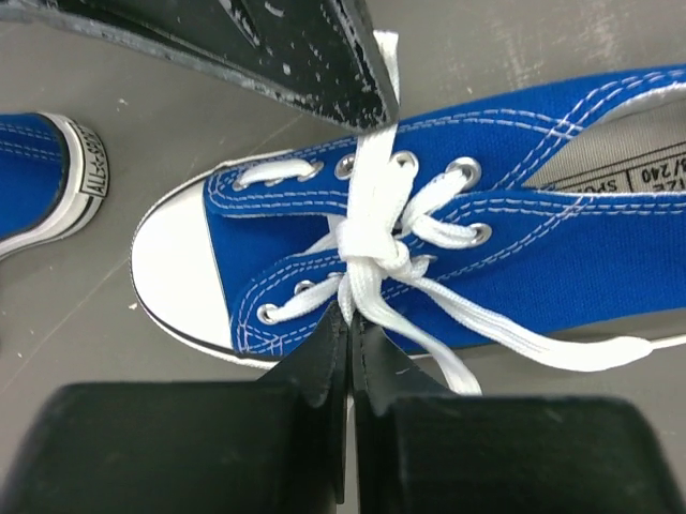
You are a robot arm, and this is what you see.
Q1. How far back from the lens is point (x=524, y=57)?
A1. It's about 0.158 m away.

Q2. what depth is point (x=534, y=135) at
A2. The depth is 0.098 m.

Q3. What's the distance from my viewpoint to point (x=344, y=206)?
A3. It's roughly 0.115 m from the lens.

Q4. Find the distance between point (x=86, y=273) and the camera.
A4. 0.245 m.

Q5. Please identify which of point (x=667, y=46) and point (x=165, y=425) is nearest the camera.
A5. Closer: point (x=165, y=425)

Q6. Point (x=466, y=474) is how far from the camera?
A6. Somewhere near 0.030 m.

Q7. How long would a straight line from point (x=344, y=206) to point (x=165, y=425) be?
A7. Best guess: 0.088 m.

